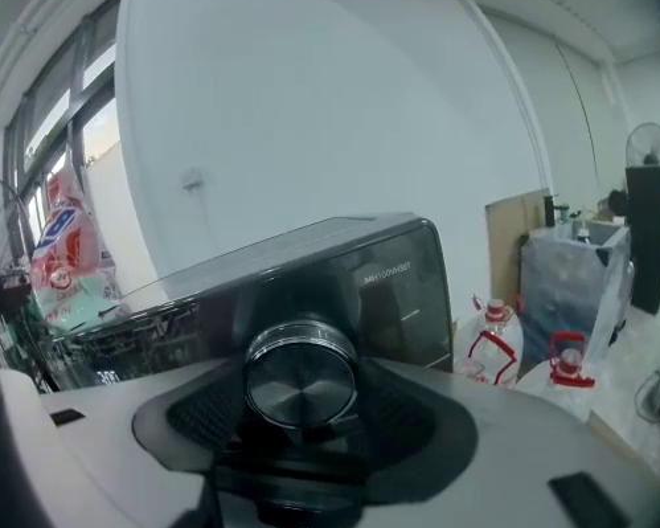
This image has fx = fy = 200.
* **straight-line distance the dial @ (300, 377) to the spot at pixel (352, 291):** 51 millimeters
* **the spot at pixel (310, 320) distance from viewpoint:** 103 millimeters
* **Distance (the spot at pixel (165, 196), the spot at pixel (310, 356)):** 1089 millimeters
* **the dial @ (300, 377) distance from lens:** 89 millimeters
